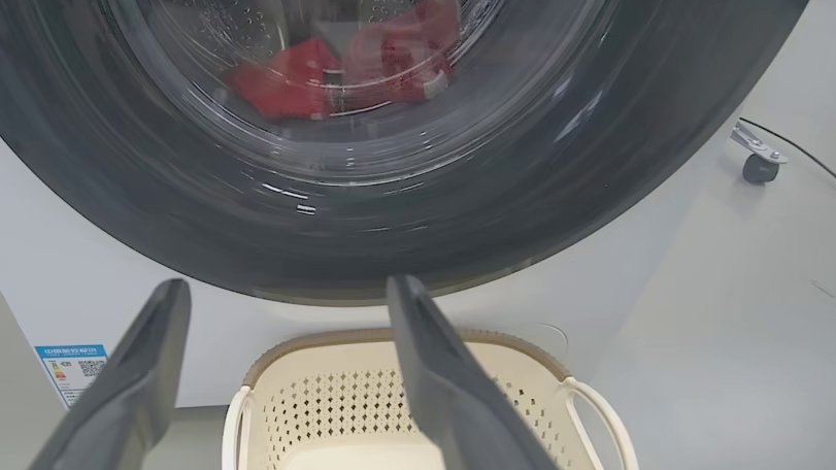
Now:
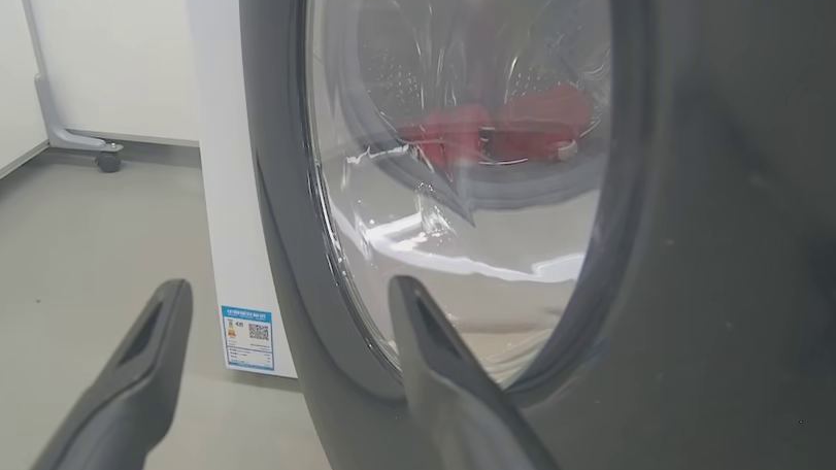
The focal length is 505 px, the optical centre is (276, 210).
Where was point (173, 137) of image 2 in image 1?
out of view
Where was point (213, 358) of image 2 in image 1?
[53, 397]
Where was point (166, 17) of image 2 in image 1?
out of view
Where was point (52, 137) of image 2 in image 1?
out of view
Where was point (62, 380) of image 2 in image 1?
out of view
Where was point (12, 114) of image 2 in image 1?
out of view
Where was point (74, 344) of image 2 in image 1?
out of view
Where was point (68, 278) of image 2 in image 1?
out of view
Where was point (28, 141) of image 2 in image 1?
out of view
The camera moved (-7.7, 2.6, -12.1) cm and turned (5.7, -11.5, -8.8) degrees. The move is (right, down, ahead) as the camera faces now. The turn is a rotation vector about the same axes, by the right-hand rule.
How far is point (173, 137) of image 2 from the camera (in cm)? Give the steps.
Same point in image 1: out of view, so can't triangulate
Estimated depth ~ 118.1 cm
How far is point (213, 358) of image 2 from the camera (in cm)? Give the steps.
Same point in image 1: (53, 397)
Lens distortion: small
Corrected for the turn = (53, 397) rotated by (-5.7, 11.5, 8.8) degrees = (131, 412)
Parallax in x = 131 - 213 = -82 px
Pixels from centre = 131 - 276 = -145 px
Depth = (focal length * move right - pixels from centre * move ahead) / parallax = (505 * (-7.7) - (-145) * (-12.1)) / (-82) = (-3888.5 - 1754.5) / (-82) = -5643 / (-82) = 68.8 cm
